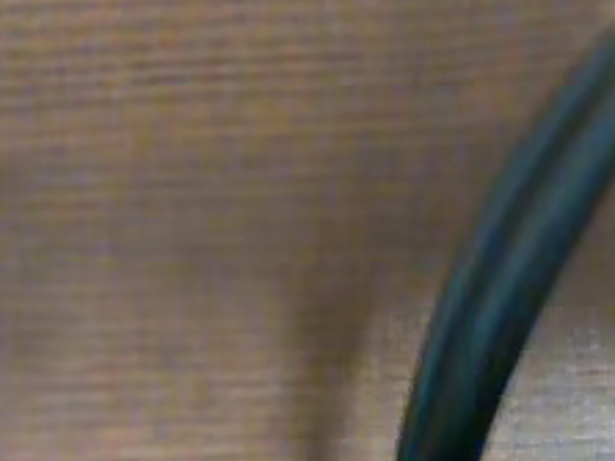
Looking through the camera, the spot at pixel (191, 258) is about 122 mm away.
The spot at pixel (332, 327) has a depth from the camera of 121 mm.
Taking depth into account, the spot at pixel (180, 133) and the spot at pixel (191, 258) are 16 mm apart.
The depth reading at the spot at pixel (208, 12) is 120 mm.
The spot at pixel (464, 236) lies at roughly 118 mm from the camera.
